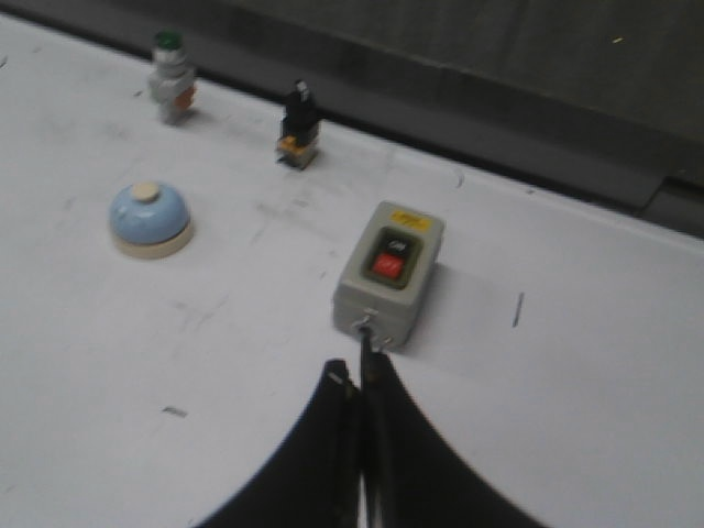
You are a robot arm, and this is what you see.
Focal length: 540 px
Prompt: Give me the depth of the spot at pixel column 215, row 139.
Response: The distance from the camera to the spot at pixel column 215, row 139 is 53.8 centimetres.

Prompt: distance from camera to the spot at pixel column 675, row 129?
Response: The spot at pixel column 675, row 129 appears at a camera distance of 46.4 centimetres.

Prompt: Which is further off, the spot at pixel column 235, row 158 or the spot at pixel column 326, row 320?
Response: Ranking the spot at pixel column 235, row 158 and the spot at pixel column 326, row 320 by depth, the farther comes out as the spot at pixel column 235, row 158.

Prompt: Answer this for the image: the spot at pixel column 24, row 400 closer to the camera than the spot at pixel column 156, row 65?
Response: yes

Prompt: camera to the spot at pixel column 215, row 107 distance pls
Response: Looking through the camera, the spot at pixel column 215, row 107 is about 57.6 centimetres away.

